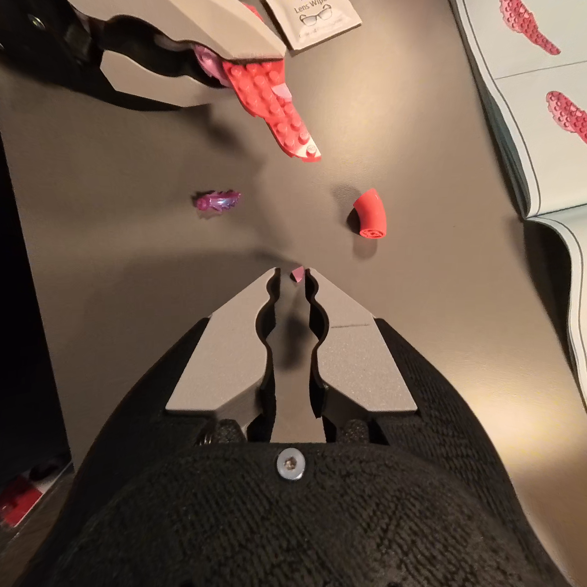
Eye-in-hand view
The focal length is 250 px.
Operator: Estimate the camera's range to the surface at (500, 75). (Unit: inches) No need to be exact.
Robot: 7in.
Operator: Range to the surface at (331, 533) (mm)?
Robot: 41mm.
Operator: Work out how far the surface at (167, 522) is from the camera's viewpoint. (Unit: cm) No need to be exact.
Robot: 4cm.
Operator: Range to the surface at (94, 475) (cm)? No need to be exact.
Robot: 5cm.
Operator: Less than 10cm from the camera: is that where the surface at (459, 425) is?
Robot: Yes.
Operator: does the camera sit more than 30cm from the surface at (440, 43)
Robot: No.
